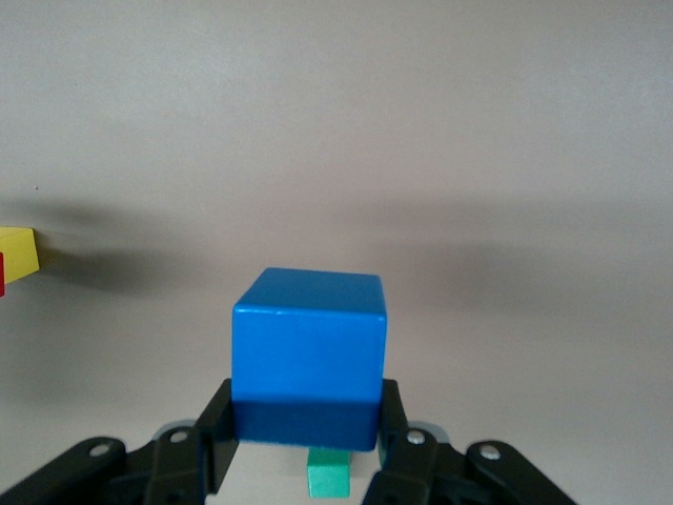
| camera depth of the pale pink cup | No pale pink cup in view |
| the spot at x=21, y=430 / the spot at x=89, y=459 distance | 591mm |
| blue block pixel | x=308, y=356 |
